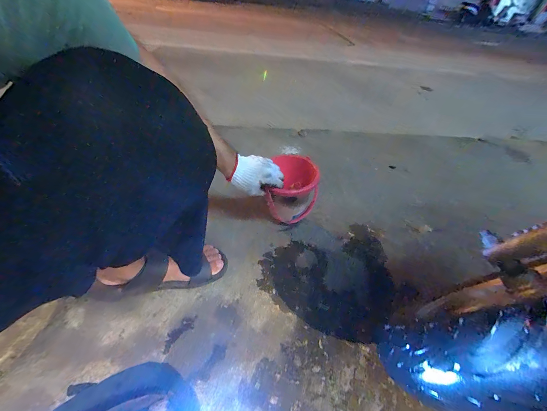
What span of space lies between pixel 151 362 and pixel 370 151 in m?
1.130

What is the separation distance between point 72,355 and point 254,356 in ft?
1.003

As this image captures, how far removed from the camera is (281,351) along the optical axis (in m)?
0.430

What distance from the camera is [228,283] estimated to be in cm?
52.2

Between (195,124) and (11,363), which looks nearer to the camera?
(195,124)

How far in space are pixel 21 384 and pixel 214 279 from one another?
32.3cm

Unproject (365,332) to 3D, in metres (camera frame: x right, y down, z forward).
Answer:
(0.181, 0.248, 0.463)

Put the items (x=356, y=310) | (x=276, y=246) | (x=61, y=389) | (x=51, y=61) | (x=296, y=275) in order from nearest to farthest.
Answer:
(x=51, y=61) < (x=61, y=389) < (x=356, y=310) < (x=296, y=275) < (x=276, y=246)

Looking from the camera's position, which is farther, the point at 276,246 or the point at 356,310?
the point at 276,246

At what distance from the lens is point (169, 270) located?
1.543 ft

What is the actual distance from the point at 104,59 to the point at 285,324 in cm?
47.5

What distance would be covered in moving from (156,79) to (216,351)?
43.0cm

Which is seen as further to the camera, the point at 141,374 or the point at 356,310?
the point at 356,310

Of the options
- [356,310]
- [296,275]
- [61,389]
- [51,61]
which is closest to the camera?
[51,61]

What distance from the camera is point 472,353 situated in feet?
0.613

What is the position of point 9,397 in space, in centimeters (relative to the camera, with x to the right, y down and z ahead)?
(-39.3, 28.5, 35.1)

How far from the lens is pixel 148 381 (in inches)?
15.08

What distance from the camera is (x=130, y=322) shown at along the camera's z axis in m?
0.441

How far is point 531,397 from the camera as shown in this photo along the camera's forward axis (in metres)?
0.157

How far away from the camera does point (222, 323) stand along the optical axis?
0.457 metres

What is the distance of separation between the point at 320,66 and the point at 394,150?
0.520m

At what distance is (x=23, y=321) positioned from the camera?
42.3 centimetres

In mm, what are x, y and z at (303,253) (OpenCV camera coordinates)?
(79, 124, 614)
